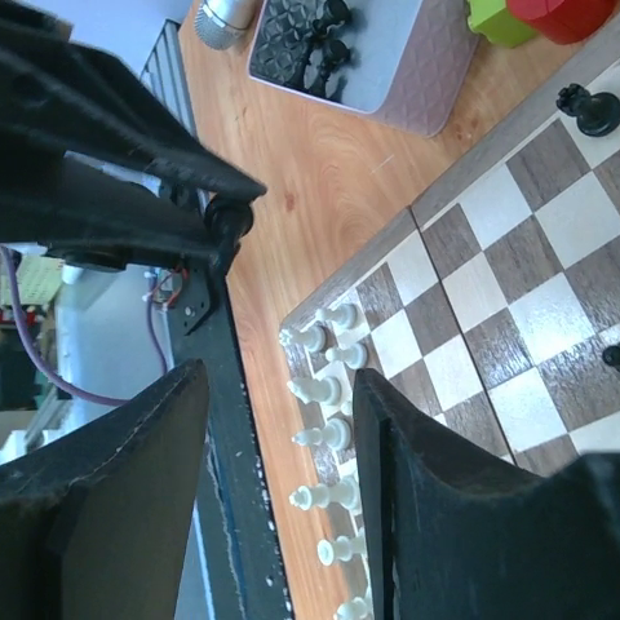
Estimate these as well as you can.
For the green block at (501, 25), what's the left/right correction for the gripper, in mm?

My estimate is 105 millimetres to the right.

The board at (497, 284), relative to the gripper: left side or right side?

Right, no doubt.

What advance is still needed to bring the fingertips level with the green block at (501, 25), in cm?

About 20.2 centimetres.

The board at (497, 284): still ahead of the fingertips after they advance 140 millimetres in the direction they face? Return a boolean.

false

